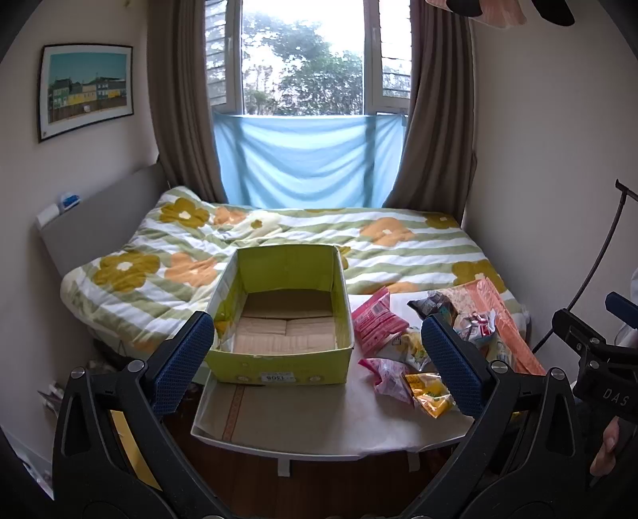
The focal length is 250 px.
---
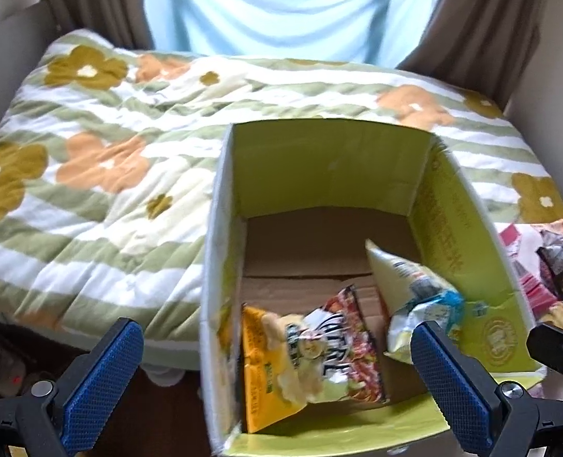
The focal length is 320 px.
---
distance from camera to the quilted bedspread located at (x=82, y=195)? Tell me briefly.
Around 644mm.
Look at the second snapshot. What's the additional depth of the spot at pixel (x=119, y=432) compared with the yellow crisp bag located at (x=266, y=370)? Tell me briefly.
540mm.
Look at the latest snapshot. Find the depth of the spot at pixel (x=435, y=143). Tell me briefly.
Around 359mm.
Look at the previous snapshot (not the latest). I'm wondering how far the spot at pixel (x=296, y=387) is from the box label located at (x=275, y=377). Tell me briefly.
approx 65mm
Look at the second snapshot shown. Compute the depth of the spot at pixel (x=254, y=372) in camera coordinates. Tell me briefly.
Somewhere near 262mm.
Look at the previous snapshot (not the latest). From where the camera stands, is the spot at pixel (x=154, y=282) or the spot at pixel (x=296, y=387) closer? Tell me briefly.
The spot at pixel (x=296, y=387), by the look of it.
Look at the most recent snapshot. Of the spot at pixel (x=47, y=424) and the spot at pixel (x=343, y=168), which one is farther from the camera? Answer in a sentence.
The spot at pixel (x=343, y=168) is deeper.
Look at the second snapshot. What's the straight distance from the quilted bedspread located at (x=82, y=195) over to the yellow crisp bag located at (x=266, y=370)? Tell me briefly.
About 634mm, straight-line.
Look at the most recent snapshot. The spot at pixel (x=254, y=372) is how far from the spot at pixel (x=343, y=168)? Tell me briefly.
Close to 267mm.
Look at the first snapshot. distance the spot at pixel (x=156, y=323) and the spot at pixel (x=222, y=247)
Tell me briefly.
Approximately 568mm.
